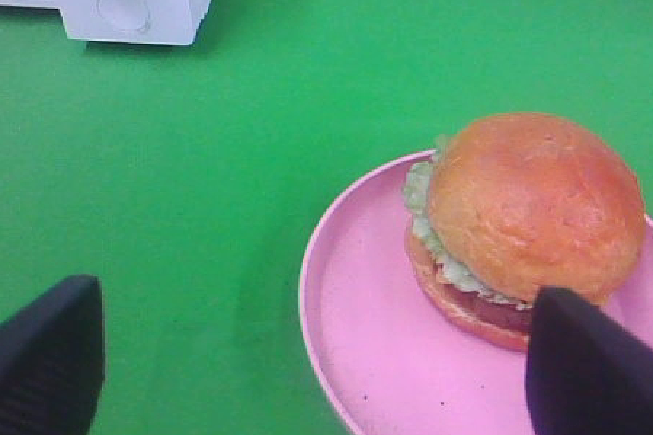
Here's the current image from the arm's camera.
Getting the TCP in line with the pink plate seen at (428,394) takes 6cm to the right and 18cm down.
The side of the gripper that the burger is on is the right.
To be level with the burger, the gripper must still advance 20cm.
